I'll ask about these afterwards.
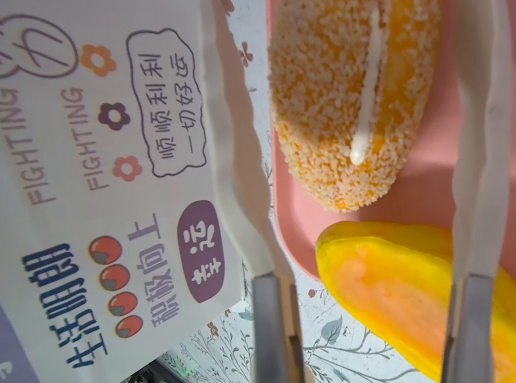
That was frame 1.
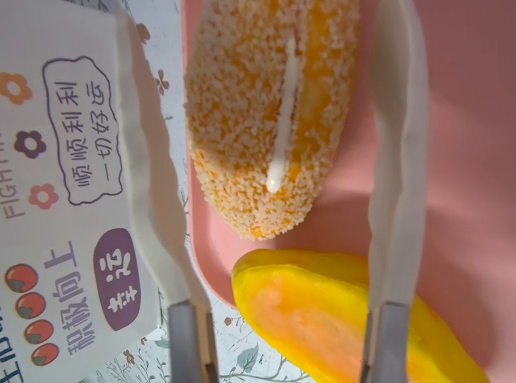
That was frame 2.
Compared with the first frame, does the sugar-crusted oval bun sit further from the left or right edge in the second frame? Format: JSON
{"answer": "right"}

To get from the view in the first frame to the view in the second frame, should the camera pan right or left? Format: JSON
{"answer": "right"}

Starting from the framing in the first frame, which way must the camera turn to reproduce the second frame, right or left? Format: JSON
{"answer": "right"}

